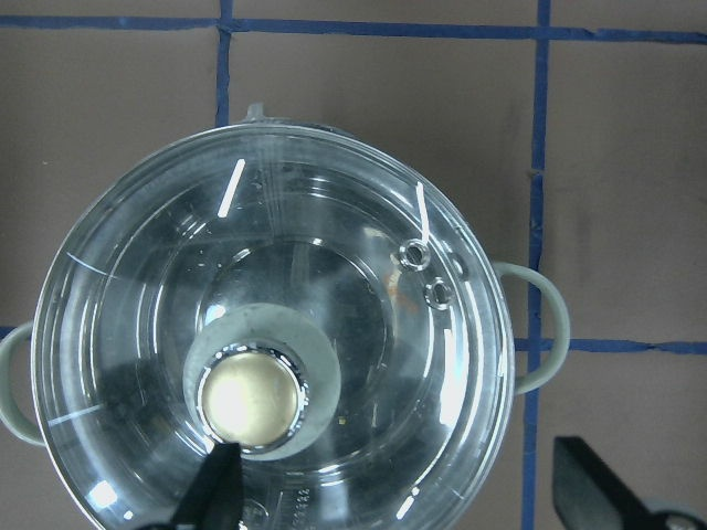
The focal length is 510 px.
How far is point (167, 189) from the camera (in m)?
0.267
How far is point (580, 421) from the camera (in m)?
0.394
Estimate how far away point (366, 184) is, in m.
0.272
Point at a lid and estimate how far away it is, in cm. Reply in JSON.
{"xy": [273, 292], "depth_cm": 35.4}
